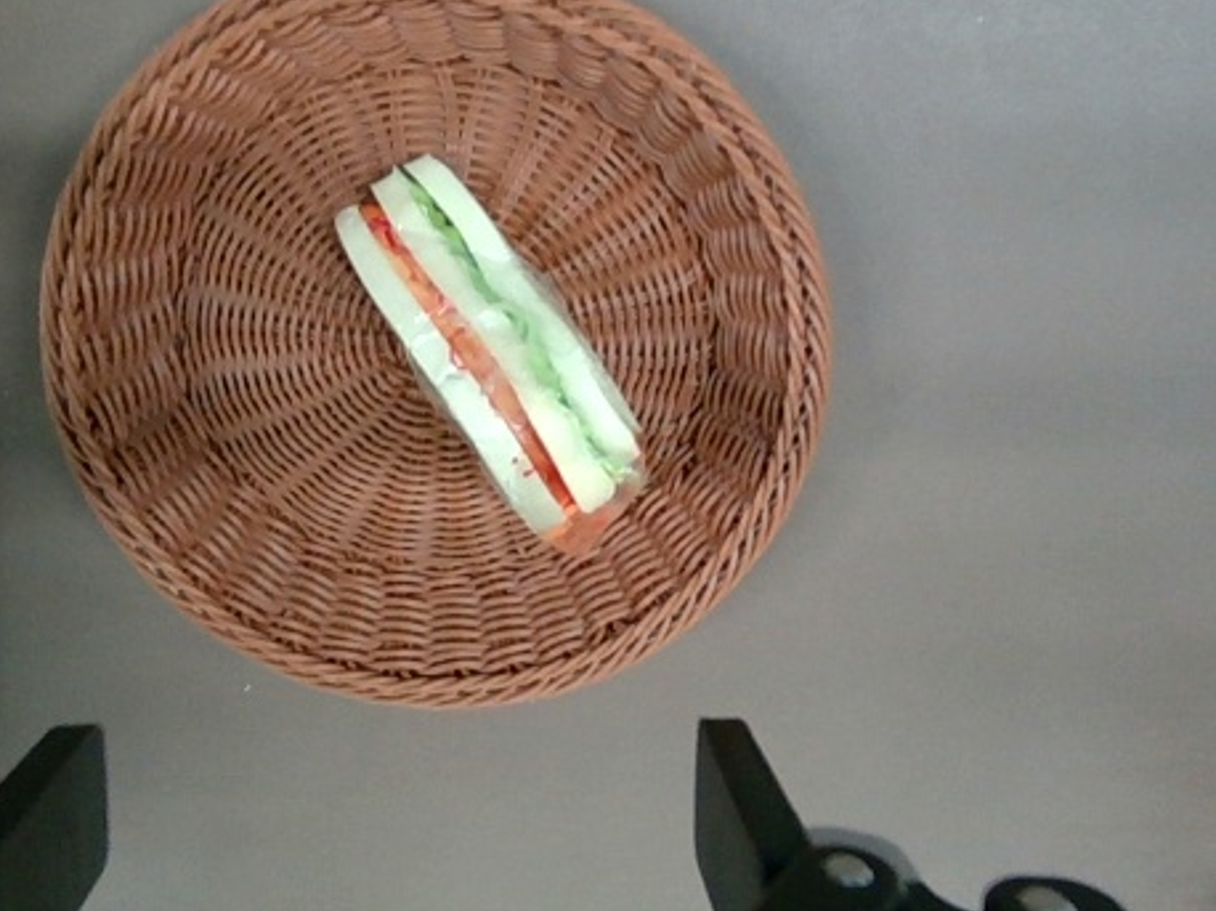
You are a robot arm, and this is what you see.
Depth-wise, of the sandwich and the round reddish-brown basket, the nearer is the sandwich.
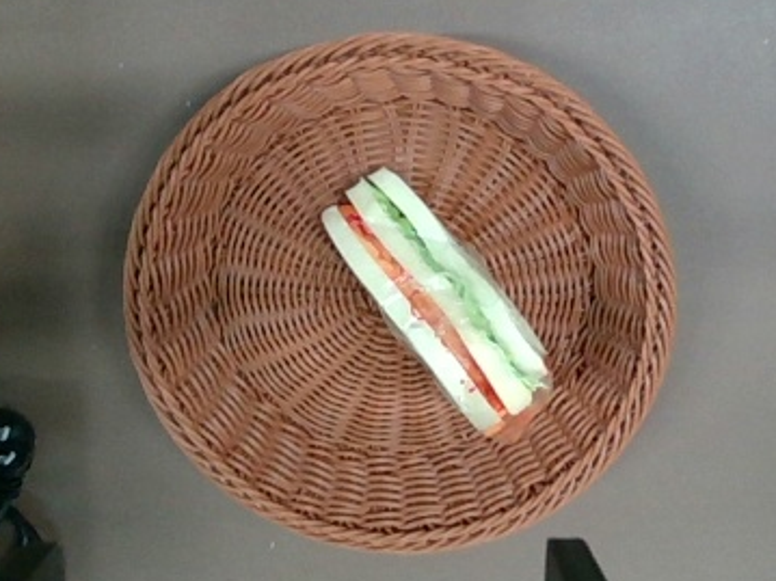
Depth-wise, of the sandwich and the round reddish-brown basket, the nearer is the sandwich.
